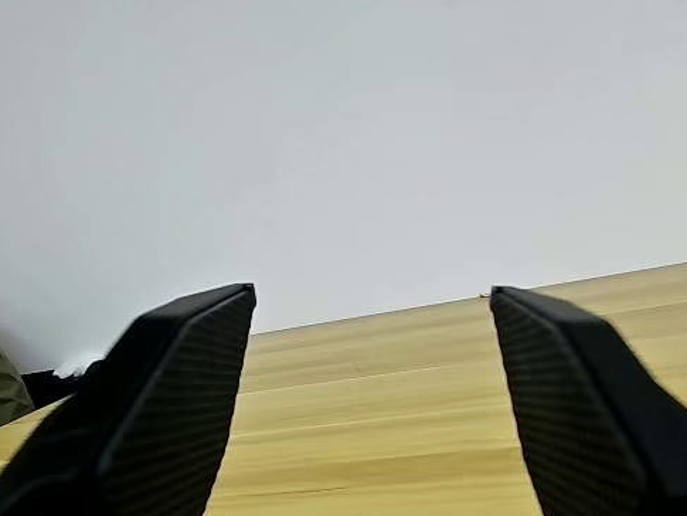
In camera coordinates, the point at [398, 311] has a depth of 740 millimetres.
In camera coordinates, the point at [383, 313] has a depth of 737 millimetres.
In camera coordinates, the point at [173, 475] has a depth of 66 millimetres.
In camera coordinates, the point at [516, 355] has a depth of 87 millimetres.
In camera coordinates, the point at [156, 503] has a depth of 62 millimetres.
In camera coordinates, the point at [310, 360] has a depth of 570 millimetres.
